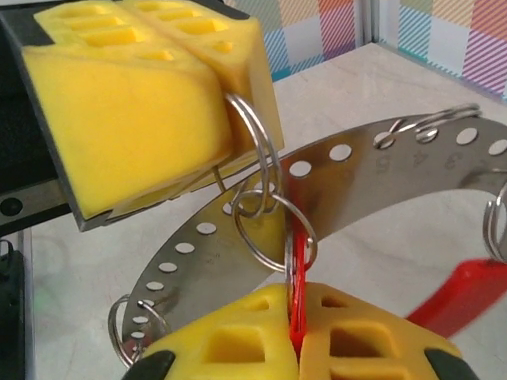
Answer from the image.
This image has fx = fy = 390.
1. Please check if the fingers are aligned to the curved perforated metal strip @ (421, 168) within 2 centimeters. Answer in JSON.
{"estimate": false}
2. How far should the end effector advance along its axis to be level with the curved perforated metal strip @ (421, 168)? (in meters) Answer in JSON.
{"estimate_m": 0.044}
